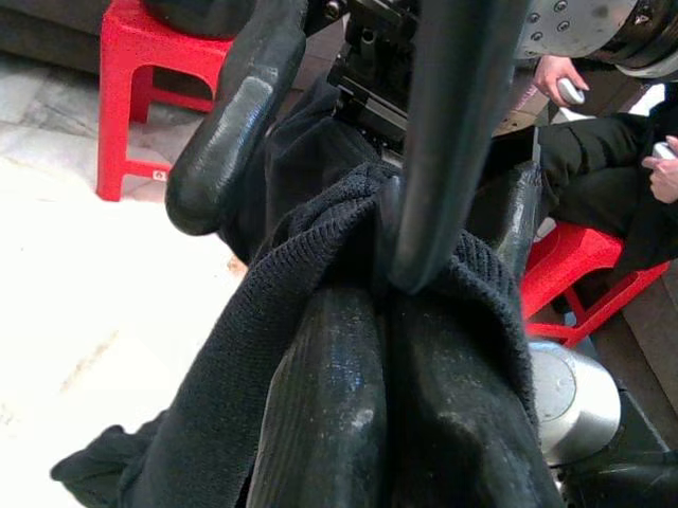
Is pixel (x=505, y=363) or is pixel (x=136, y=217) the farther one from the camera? Pixel (x=136, y=217)
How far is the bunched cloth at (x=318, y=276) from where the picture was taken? About 77 millimeters
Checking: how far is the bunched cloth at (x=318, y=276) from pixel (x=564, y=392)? About 286 millimeters
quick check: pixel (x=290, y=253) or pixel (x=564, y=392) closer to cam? Pixel (x=290, y=253)
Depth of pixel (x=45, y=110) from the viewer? About 1144 millimeters
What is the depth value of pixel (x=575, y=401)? About 292 millimeters
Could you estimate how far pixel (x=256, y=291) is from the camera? About 84 millimeters
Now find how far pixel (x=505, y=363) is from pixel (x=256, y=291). About 47 millimeters
